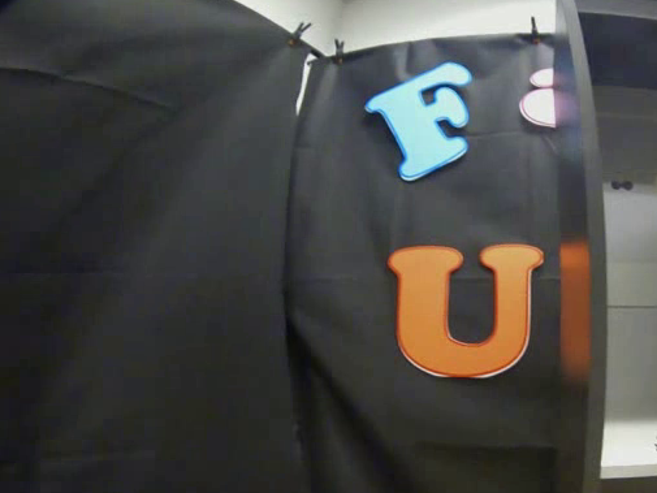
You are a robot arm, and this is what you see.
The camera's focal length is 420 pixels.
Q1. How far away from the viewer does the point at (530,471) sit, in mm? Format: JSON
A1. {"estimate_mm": 573}

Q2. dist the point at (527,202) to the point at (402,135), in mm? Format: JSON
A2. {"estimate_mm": 332}

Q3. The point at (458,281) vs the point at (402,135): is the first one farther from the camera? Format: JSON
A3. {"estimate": false}

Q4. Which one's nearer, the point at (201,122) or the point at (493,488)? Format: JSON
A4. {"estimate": "point at (493,488)"}

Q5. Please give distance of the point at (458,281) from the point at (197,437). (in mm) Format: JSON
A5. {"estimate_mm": 590}

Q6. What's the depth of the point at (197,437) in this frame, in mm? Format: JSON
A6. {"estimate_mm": 672}

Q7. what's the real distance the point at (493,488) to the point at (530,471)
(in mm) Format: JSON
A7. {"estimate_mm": 84}

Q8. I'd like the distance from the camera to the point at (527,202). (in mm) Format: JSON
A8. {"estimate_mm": 721}

